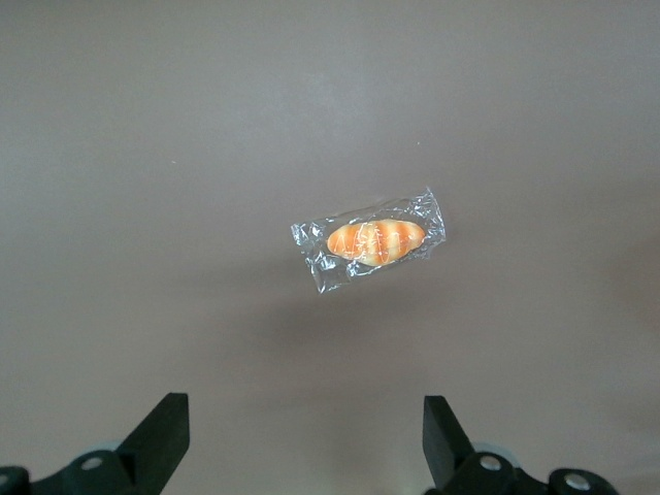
### How far is the surface at (206,368) from where the picture was taken?
roughly 605 mm

### From the camera, how far is the surface at (15,201)?
roughly 547 mm

### At what distance from the camera does the surface at (469,101) appear?
roughly 533 mm

### The surface at (147,136) or the surface at (244,436): which one is farther away from the camera?
the surface at (244,436)

### Give the depth of the surface at (434,361) relative to the camera.
roughly 611 mm

### How far from the camera would you say the surface at (30,353) is?
roughly 595 mm

### need distance the surface at (244,436) to the surface at (206,368)
roughly 129 mm

